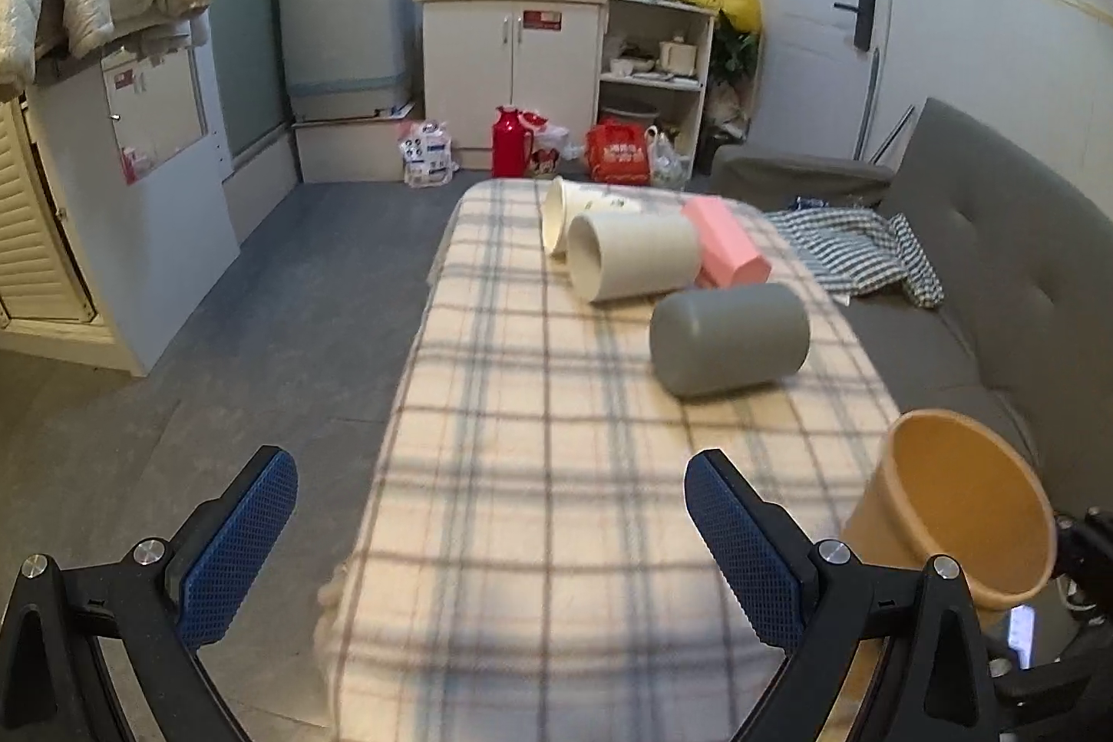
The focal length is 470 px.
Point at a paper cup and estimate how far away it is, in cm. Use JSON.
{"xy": [620, 254], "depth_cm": 35.1}
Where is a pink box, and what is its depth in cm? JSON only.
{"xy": [735, 261], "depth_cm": 37.0}
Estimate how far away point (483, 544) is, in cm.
22.6
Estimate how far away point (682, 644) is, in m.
0.176
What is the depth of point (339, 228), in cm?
159.7
